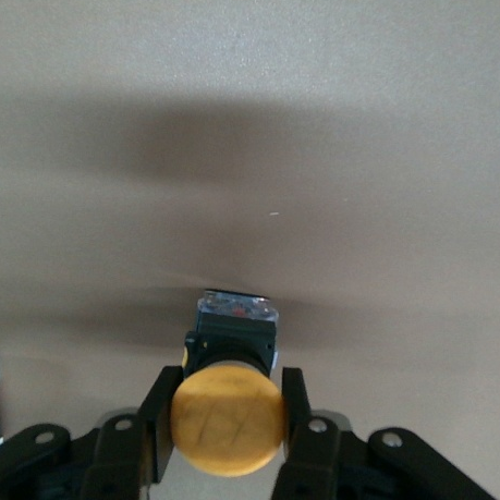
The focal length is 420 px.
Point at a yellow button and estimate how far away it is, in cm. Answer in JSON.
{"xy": [227, 415], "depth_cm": 13.2}
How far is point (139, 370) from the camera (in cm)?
21.4
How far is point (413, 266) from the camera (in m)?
0.207
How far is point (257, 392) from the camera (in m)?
0.133
